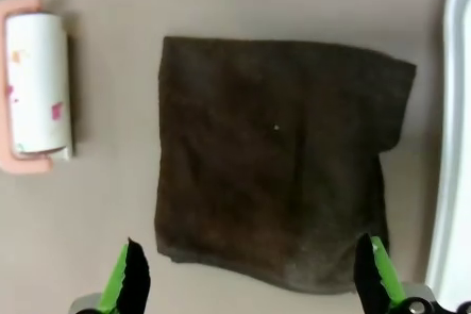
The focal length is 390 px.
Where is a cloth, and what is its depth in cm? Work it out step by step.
Pixel: (279, 170)
Edge pixels: (258, 279), (291, 41)
Apparent size = sqrt((291 - 258)^2 + (279 - 41)^2) = 240 px
Real size: about 16.2 cm
Distance from the camera = focal length * real size / apparent size = 390 * 16.2 / 240 = 26.3 cm
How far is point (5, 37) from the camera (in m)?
0.252
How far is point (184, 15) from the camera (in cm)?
26.5
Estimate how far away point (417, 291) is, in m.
0.092
